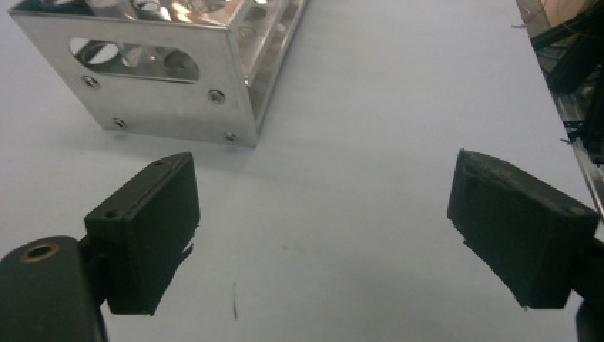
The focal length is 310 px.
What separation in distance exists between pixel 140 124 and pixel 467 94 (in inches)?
8.07

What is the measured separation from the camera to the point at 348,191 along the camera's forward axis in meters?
0.159

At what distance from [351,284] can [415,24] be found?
0.724ft

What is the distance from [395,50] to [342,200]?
14.0 centimetres

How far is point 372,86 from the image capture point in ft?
0.687

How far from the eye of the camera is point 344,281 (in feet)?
0.434

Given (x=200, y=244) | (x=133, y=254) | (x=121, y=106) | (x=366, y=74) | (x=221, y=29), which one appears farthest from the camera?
(x=366, y=74)

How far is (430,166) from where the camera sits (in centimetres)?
16.7

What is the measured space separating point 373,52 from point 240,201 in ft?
0.508

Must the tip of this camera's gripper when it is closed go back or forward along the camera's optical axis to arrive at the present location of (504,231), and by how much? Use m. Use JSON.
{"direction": "back", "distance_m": 0.038}

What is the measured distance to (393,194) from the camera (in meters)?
0.157

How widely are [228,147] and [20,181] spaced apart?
117 millimetres

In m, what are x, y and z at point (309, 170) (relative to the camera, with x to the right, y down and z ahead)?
(0.004, 0.000, 0.168)

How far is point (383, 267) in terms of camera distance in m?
0.135

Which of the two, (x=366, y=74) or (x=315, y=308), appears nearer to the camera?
(x=315, y=308)

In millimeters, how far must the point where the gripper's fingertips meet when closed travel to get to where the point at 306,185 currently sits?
50

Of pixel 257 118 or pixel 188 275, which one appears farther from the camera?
pixel 257 118

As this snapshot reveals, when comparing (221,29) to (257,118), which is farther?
(257,118)

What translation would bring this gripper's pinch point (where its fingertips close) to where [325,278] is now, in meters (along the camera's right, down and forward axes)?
(0.001, 0.040, 0.021)

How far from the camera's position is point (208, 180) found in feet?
0.548

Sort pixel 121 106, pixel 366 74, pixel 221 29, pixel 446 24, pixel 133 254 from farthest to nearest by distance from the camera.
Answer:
pixel 446 24 → pixel 366 74 → pixel 121 106 → pixel 221 29 → pixel 133 254

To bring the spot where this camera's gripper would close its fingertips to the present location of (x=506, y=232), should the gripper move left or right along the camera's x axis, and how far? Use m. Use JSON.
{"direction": "right", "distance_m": 0.040}

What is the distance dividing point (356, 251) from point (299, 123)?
0.087m

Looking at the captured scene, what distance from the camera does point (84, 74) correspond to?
0.157 metres

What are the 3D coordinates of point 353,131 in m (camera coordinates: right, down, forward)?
(0.031, -0.023, 0.184)

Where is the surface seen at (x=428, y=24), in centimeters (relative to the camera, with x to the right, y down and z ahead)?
(10.4, -12.0, 25.4)

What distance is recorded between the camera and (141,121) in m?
0.178
